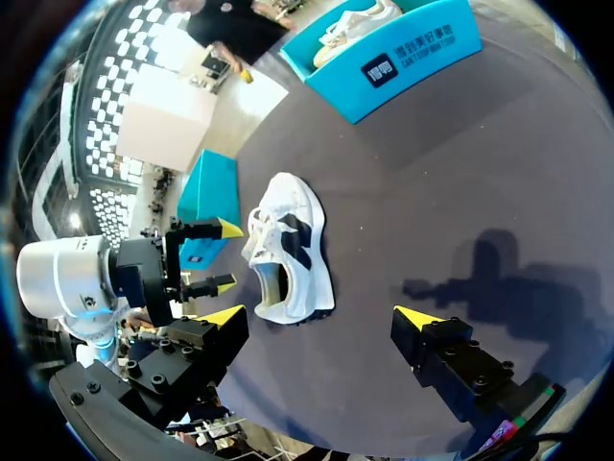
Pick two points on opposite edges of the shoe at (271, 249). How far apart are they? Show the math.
Actual size ≈ 13.5 cm
Opposite edges: (242, 253), (320, 245)
Size in pixels = √((320 - 242)² + (253 - 245)²) = 78 px
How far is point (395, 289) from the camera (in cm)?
26.7
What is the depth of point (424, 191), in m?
0.256
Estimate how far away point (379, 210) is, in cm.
30.0
